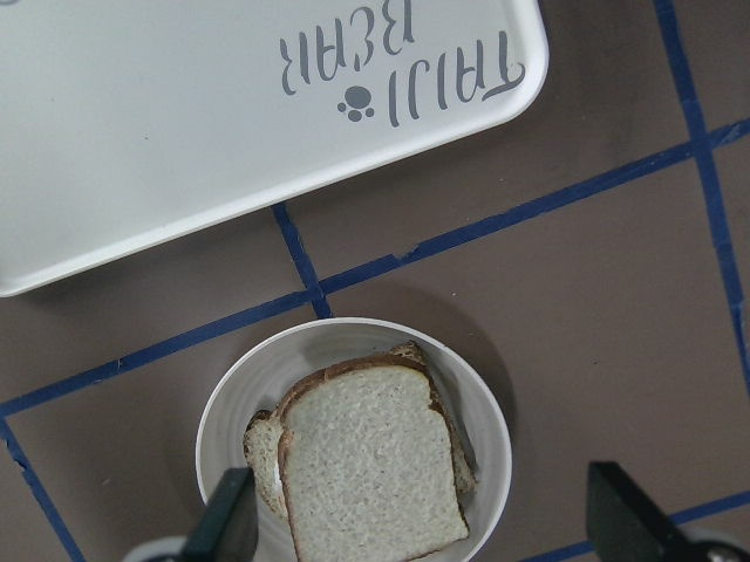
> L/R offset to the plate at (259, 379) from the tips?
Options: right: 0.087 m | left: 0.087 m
left: 0.087 m
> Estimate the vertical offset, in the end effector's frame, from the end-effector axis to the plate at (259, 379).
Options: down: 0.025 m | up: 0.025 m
down: 0.025 m
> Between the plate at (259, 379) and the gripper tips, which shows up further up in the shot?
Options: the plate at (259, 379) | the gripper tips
the plate at (259, 379)
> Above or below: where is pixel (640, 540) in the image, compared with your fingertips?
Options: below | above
below
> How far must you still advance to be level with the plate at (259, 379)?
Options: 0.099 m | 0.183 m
0.183 m
